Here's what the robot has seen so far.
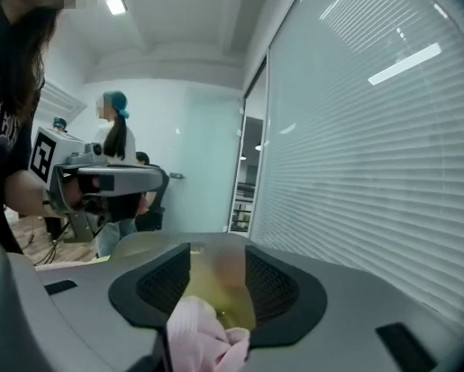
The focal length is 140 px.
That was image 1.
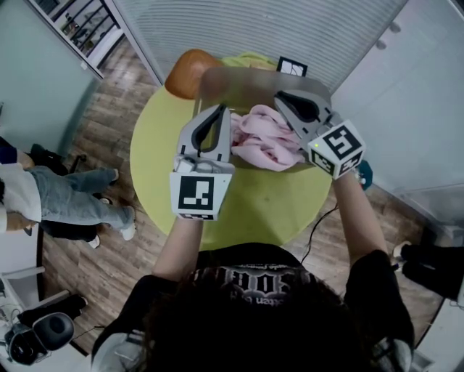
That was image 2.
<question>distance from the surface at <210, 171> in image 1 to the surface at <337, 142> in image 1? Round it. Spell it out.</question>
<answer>one hundred sixty-three centimetres</answer>
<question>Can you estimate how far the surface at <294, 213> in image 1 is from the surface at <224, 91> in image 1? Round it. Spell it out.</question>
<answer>two hundred one centimetres</answer>
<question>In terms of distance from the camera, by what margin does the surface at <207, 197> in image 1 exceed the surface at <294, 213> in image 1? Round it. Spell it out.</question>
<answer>one hundred thirty-one centimetres</answer>
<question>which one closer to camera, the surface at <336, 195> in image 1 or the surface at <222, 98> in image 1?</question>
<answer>the surface at <336, 195> in image 1</answer>
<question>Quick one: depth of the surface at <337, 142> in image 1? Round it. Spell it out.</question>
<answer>forty centimetres</answer>
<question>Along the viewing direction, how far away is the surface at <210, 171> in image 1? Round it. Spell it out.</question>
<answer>one hundred eighty-nine centimetres</answer>
